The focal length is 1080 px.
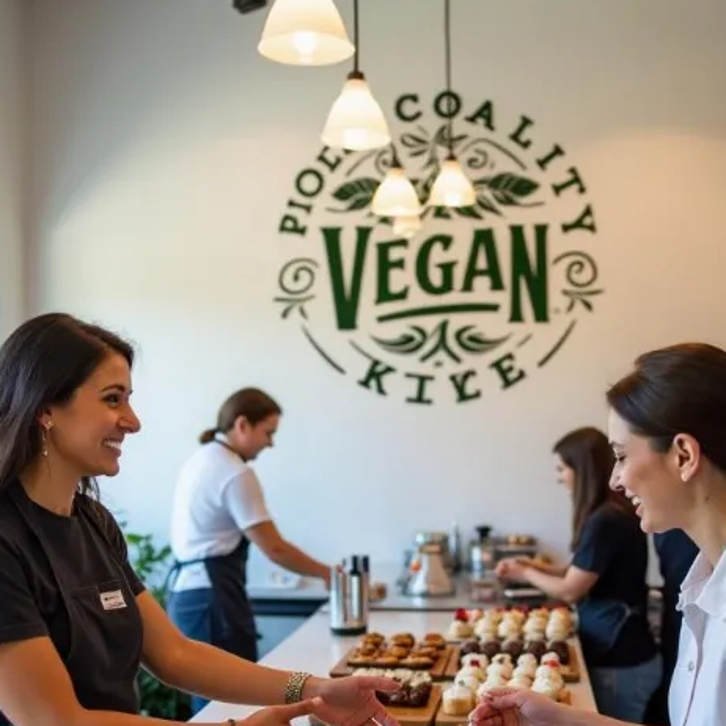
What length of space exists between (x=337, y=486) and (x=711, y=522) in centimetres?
365

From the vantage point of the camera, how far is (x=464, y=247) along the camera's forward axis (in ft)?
16.5

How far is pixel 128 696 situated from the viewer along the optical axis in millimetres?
1857

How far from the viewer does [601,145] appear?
4.97 metres

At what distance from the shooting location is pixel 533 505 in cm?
493

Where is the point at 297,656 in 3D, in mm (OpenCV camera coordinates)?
(-194, 871, 3143)

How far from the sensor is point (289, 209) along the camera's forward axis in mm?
5133

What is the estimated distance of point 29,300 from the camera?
5287mm

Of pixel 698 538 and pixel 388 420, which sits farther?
pixel 388 420

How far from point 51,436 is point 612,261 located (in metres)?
3.54

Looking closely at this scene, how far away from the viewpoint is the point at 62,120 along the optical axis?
17.4 ft

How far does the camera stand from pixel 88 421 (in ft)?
6.15

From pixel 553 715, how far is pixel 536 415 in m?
3.26

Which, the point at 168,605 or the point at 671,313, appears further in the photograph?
the point at 671,313

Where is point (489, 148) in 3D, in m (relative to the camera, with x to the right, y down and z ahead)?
(0.58, -0.98, 5.05)

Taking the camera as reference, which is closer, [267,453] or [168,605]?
[168,605]

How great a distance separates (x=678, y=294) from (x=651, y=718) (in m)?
2.11

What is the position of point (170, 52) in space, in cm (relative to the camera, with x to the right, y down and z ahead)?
(-91, -146, 526)

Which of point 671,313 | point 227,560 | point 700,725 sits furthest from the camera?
point 671,313

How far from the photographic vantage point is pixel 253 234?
5.15m

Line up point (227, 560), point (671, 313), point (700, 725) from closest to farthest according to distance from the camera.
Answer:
point (700, 725) < point (227, 560) < point (671, 313)

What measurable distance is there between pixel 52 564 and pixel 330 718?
2.02ft

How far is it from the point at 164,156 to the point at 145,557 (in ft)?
6.21
